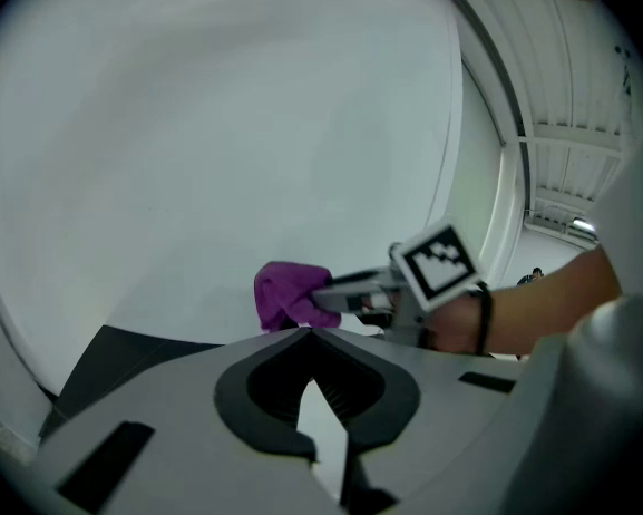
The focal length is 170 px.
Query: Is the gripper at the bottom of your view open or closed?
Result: Its dark fingers appear to meet at their tips, so it looks closed.
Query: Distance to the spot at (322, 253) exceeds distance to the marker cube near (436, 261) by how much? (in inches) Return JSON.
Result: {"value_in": 9.2}
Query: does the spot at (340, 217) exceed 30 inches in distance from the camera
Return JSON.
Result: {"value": false}
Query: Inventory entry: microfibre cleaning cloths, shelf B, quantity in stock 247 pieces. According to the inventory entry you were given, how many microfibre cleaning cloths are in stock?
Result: There are 247 pieces in stock.
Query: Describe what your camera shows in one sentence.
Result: A person's arm reaches in from the right with a hand-held gripper that carries a black-and-white marker and holds a purple cloth, against a large white surface.
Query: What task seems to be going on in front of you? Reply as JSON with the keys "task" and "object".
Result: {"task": "a person is using a hand-held gripper to hold a cloth by a white surface", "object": "purple cloth"}
